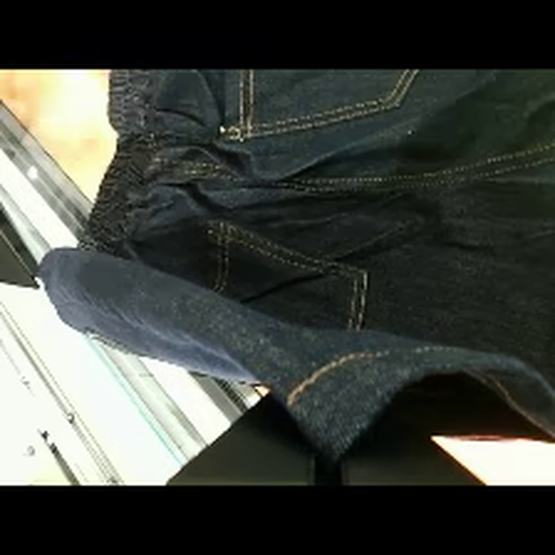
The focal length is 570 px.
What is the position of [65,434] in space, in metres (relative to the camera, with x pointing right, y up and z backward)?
(-0.134, -0.097, -0.434)

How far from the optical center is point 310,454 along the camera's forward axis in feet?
0.355

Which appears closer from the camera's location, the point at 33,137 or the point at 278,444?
the point at 278,444

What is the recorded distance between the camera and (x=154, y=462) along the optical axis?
1.311 ft

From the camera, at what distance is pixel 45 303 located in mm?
452

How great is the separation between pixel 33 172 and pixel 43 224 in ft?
0.151

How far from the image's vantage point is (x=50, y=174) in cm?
45.8

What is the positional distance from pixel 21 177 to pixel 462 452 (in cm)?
39.1

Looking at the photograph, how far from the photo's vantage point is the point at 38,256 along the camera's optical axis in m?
0.458

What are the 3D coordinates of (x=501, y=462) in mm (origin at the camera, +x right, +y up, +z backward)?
(138, -82, -303)

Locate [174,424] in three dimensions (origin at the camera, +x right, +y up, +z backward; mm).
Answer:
(-46, -81, -395)

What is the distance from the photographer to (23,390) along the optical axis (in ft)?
1.493

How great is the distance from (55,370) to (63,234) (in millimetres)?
107

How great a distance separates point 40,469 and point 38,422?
1.42 inches

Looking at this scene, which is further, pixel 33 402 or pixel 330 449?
pixel 33 402

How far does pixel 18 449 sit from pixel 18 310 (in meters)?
0.111

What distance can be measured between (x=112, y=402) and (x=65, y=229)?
142 millimetres

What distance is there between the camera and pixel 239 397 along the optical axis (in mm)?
374

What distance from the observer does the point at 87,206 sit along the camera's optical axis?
436mm

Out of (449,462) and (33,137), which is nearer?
(449,462)

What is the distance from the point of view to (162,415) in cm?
40.0
